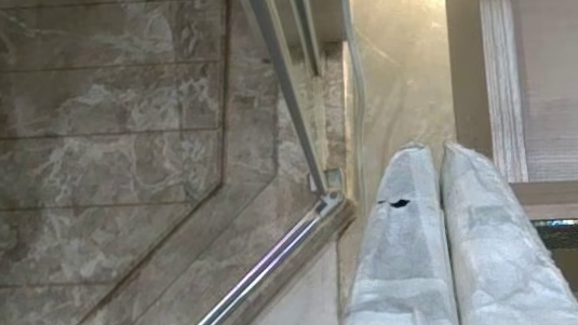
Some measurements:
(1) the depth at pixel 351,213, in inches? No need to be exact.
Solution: 22
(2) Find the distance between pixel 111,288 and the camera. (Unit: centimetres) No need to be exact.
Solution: 56
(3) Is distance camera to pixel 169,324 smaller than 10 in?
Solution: no
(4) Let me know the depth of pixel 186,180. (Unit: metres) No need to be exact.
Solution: 0.59
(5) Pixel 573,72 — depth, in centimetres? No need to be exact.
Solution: 40
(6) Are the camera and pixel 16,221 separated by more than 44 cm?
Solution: yes
